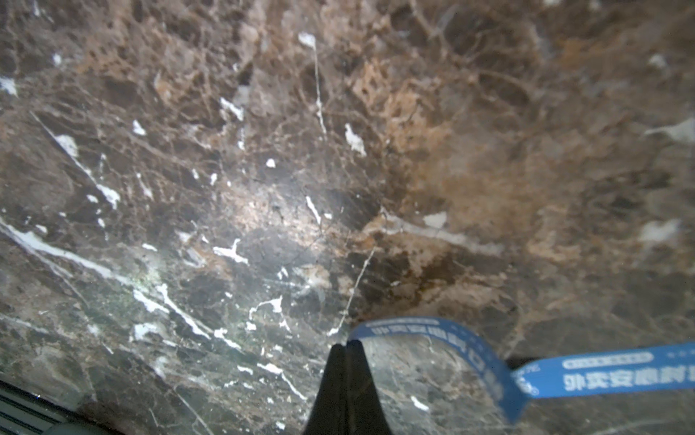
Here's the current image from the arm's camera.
Not the pixel distance, the real one: how far is the surface at 521,244 from the surface at 468,158 (millimeters)?
32 mm
Tell me the distance from the camera to the surface at 187,276. I need it in millimeters.
111 mm
Is the surface at 560,404 further away from the camera than the surface at 571,165?
yes
What distance is the surface at 369,291 from the camera at (millimeters)?
95 mm
